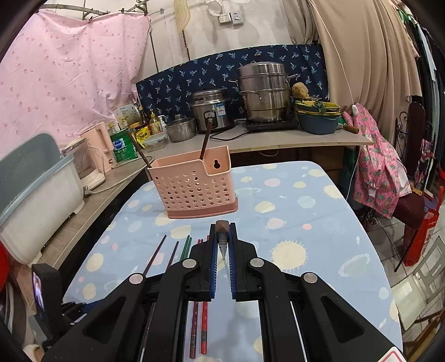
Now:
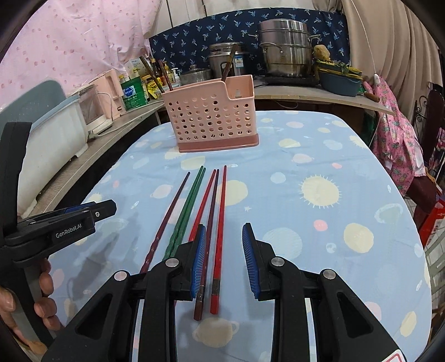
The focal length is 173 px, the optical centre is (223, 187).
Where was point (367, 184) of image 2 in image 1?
[335, 240]
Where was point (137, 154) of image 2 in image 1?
[131, 216]
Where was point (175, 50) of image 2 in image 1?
[161, 96]
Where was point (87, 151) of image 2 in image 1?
[84, 208]
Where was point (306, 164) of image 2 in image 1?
[278, 229]
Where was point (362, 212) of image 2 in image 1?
[326, 270]
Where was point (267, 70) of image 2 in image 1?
[248, 116]
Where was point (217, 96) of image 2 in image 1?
[197, 173]
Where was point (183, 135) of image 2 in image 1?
[170, 204]
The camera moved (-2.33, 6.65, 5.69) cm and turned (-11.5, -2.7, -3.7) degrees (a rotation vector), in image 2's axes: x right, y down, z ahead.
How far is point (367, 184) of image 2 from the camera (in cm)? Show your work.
Match in image 1: (335, 240)
Lens distortion: too large to triangulate
Depth by eye ≈ 21.8 cm
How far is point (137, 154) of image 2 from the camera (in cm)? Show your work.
Match in image 1: (131, 216)
Lens distortion: too large to triangulate
Depth by eye ≈ 43.5 cm
